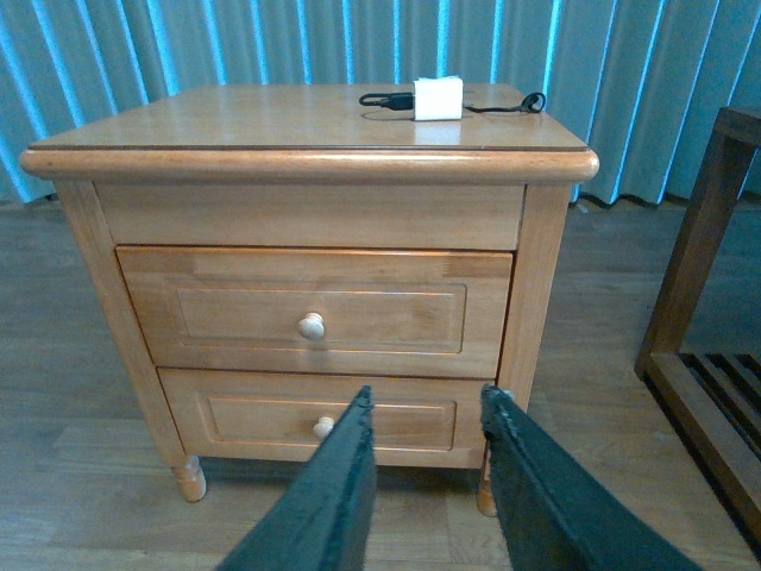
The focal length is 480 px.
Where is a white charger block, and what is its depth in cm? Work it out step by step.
Pixel: (436, 95)
Edges: (416, 99), (462, 97)
Span in pixels = √((462 − 416)² + (99 − 97)²) = 46 px
Real span ≈ 4.5 cm
Distance = focal length × real span / span in pixels = 480 × 4.5 / 46 = 47.0 cm
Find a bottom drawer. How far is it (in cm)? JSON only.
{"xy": [233, 415], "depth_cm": 54.8}
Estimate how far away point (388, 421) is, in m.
0.534
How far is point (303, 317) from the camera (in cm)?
46.2
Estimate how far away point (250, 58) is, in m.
1.384
